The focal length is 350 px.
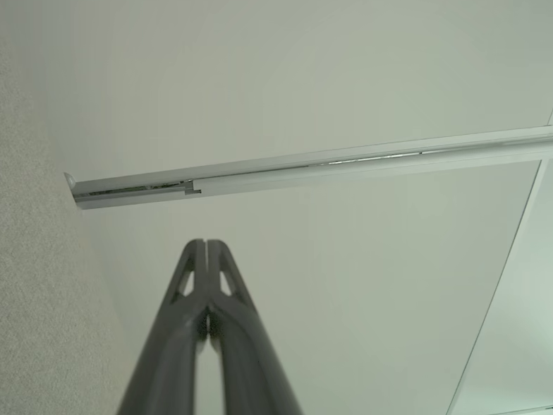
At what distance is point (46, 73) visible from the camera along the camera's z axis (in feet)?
1.819

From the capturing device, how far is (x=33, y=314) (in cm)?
24.7

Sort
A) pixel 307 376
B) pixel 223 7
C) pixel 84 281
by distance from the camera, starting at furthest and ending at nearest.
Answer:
pixel 307 376 > pixel 223 7 > pixel 84 281

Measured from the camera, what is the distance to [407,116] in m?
0.760

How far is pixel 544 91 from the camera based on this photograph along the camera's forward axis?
0.802 m

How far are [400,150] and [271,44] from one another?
348 millimetres

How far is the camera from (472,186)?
858mm

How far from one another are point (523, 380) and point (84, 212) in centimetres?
150.3

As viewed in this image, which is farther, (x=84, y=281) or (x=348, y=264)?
(x=348, y=264)

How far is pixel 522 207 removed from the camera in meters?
0.917

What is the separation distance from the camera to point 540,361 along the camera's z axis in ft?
4.089

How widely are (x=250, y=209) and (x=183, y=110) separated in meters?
0.256

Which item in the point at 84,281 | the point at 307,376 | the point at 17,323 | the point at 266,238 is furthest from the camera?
the point at 307,376

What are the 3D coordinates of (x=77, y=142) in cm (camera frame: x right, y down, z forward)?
(-38.4, -12.9, 62.5)

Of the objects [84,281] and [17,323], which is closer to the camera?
[17,323]

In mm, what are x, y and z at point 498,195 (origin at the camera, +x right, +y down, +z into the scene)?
(501, -27, 886)

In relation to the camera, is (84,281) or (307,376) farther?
(307,376)

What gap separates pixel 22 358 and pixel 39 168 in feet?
0.609

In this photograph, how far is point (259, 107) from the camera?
2.235 ft

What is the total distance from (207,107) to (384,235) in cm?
51.0

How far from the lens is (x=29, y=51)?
0.531 m

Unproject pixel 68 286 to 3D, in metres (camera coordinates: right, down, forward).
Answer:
(-0.214, 0.081, 0.325)

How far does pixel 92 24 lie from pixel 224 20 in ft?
0.721
